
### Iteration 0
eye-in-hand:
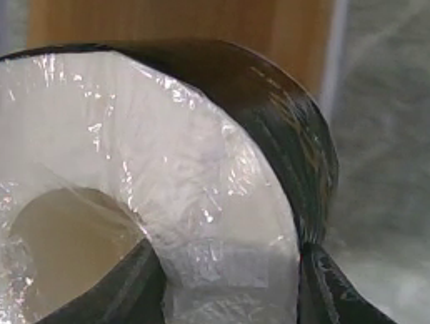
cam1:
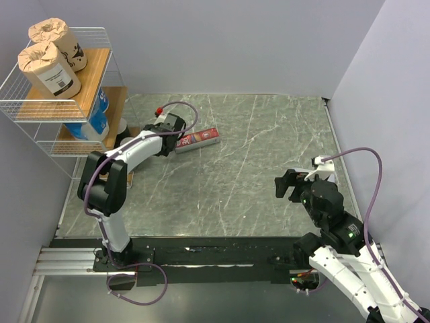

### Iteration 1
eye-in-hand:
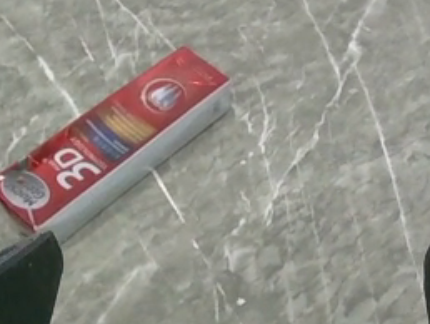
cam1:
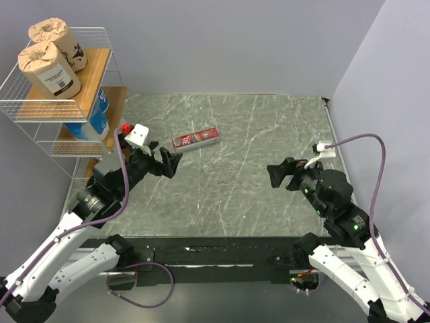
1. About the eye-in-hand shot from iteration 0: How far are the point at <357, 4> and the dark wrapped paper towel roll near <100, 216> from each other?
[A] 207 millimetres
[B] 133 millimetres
[B]
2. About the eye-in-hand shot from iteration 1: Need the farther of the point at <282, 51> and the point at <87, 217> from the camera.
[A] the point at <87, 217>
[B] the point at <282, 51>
[B]
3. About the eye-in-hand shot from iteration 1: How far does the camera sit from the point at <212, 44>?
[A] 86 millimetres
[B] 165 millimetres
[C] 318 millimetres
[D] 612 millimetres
[D]
